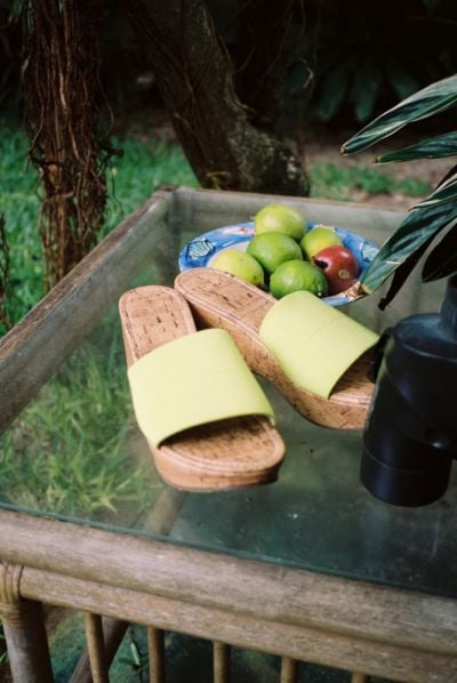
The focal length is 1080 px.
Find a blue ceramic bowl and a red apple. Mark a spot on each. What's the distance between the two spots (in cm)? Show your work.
Blue ceramic bowl: at (245, 234), depth ≈ 116.6 cm
Red apple: at (337, 267), depth ≈ 108.1 cm
Gap in the image plane ≈ 10.0 cm
Depth gap = 116.6 − 108.1 = 8.5 cm
Total distance = √(gap in the image plane² + depth gap²) = √(10.0² + 8.5²) = 13.1 cm
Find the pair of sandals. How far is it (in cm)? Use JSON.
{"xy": [222, 382], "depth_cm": 84.7}
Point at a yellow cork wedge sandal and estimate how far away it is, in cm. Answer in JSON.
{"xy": [194, 398], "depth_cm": 83.4}
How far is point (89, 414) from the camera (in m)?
0.988
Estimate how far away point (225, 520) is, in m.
0.847
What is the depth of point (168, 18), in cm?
129.3
